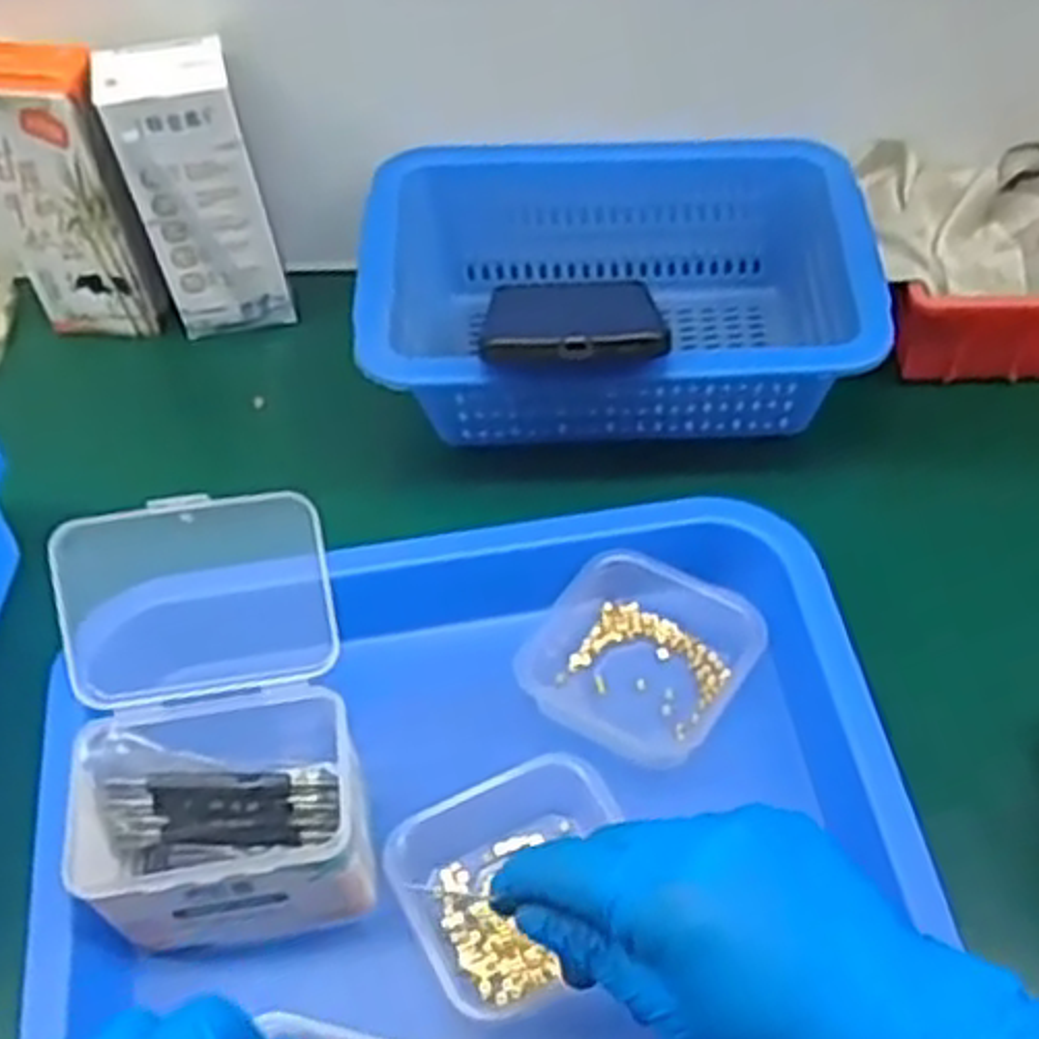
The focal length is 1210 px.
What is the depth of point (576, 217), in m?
0.53
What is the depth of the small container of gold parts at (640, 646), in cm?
48.6
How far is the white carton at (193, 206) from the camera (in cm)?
56.7
